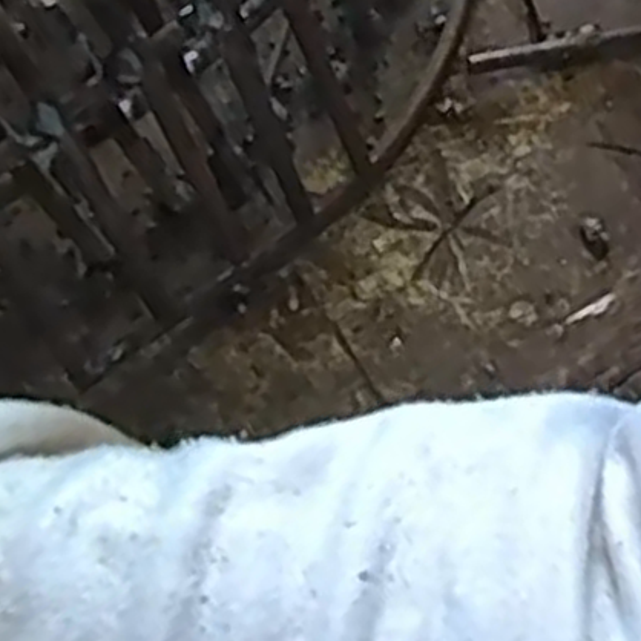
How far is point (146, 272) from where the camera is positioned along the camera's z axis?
28.6 cm

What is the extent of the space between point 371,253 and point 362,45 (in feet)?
0.203

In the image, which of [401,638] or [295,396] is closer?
[401,638]

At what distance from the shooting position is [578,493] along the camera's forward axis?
6.89 inches

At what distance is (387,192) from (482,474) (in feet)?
0.413

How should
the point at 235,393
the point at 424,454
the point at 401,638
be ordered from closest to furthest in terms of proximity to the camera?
the point at 401,638 → the point at 424,454 → the point at 235,393

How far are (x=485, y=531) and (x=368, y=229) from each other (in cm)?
13.3

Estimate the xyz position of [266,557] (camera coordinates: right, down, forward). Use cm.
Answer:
(-0.8, 3.3, 16.2)

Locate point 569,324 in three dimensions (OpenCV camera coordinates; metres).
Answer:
(0.063, 0.001, 0.280)

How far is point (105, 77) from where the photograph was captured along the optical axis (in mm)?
220

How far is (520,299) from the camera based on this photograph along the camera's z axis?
0.282m

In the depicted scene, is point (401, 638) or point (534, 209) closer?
point (401, 638)

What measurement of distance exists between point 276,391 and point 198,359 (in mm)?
21

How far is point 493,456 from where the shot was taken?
18.4 cm

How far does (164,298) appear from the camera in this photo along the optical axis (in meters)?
0.285

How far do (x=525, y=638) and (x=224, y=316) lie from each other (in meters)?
0.146

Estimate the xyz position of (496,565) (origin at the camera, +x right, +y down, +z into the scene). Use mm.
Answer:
(25, 34, 162)

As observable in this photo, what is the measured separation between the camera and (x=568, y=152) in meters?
0.292

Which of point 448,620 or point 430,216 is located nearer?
point 448,620

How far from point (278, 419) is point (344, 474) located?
96 mm

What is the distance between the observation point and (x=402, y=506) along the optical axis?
17.3 centimetres

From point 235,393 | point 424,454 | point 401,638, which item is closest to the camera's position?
point 401,638

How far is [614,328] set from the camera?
27.9cm
